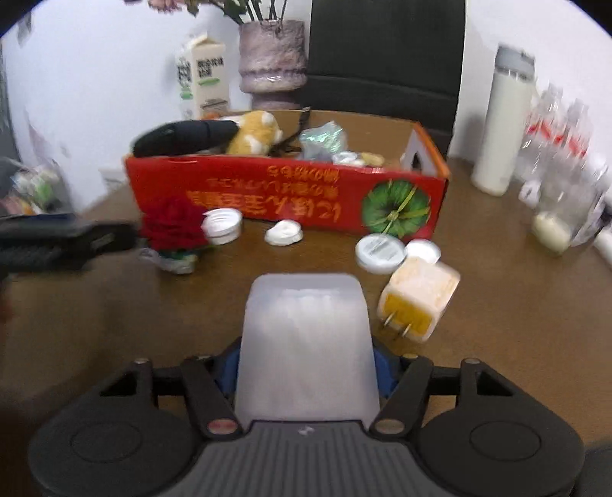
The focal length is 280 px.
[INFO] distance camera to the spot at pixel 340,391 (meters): 0.094
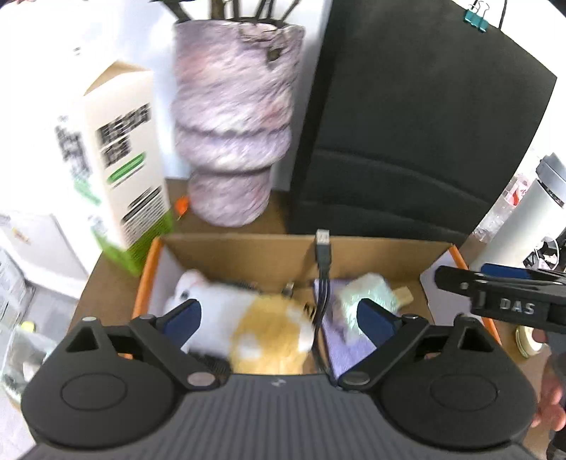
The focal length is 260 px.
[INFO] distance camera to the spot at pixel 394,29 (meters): 0.152
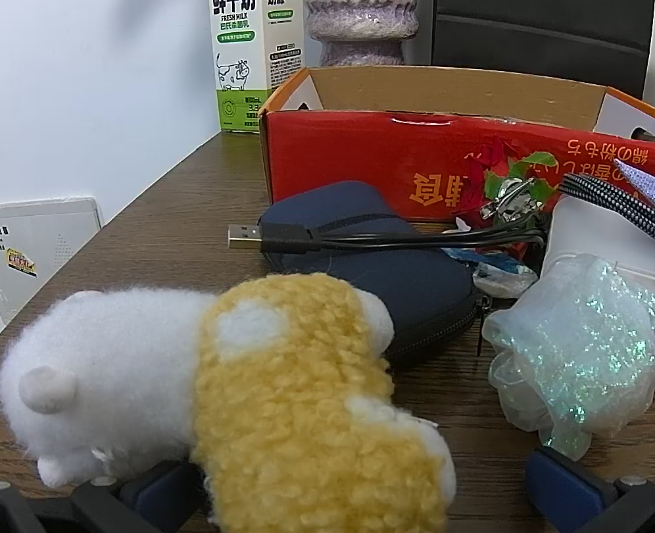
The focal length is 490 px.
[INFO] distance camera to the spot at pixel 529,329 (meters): 0.134
